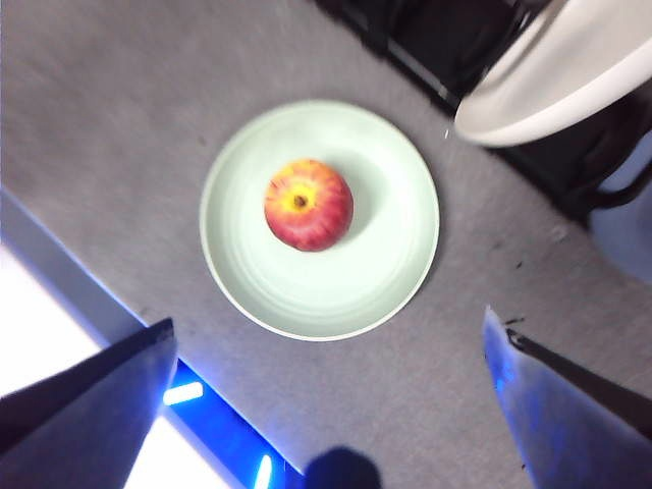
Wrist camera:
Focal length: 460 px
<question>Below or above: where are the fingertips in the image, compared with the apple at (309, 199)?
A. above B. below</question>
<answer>B. below</answer>
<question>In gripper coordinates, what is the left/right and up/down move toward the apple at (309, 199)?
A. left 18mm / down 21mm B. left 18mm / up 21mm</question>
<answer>A. left 18mm / down 21mm</answer>
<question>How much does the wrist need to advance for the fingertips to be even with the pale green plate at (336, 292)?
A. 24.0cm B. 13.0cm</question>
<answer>A. 24.0cm</answer>
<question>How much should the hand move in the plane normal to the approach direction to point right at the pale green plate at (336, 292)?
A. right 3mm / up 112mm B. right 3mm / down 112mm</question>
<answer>B. right 3mm / down 112mm</answer>
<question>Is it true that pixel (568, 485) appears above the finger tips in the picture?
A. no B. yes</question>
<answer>A. no</answer>
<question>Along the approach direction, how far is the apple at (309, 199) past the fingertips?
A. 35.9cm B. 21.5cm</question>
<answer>B. 21.5cm</answer>
